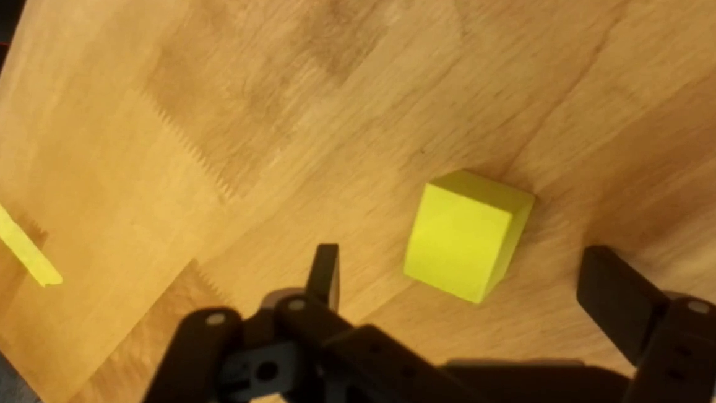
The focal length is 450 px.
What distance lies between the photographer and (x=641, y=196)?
0.468ft

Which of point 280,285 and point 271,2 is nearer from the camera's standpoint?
point 271,2

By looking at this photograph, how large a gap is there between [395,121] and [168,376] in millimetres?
114

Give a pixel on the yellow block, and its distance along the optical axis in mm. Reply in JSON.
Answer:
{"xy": [461, 239], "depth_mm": 140}

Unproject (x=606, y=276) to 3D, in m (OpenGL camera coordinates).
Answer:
(0.078, -0.023, -0.139)

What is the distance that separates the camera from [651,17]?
0.128m

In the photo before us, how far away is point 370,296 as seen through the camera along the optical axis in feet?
0.650

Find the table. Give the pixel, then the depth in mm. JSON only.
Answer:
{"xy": [254, 76], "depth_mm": 190}

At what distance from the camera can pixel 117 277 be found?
26.8cm

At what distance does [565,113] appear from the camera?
145 mm

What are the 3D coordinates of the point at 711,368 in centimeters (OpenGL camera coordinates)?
(6.7, -3.2, -8.3)

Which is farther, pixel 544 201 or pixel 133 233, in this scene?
pixel 133 233

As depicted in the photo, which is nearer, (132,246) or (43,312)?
(132,246)

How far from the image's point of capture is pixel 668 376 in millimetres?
81

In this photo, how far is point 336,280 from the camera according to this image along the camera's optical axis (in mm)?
144

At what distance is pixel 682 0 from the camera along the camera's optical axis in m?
0.124

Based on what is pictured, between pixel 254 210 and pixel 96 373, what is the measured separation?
19.6 centimetres

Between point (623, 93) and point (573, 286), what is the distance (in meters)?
0.068

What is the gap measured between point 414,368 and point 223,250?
6.35 inches
